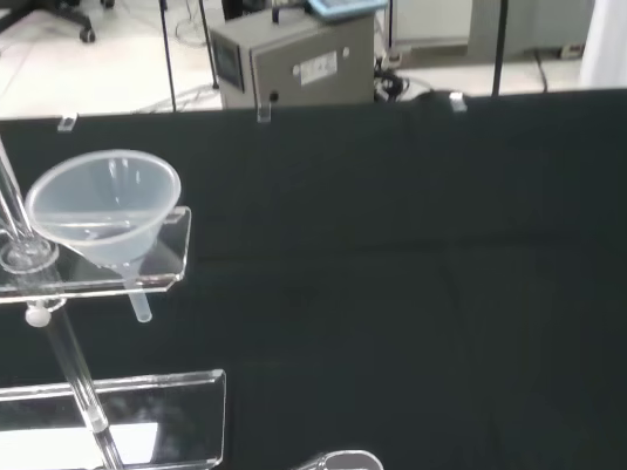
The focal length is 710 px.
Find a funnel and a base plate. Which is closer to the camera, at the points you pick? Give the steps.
Funnel: at (101, 204), depth: about 47.4 cm
Base plate: at (165, 419), depth: about 58.8 cm
Compare the depths: 47.4 < 58.8
Closer: funnel
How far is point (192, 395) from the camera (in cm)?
60.7
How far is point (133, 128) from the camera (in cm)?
95.8
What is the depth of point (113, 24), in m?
2.601
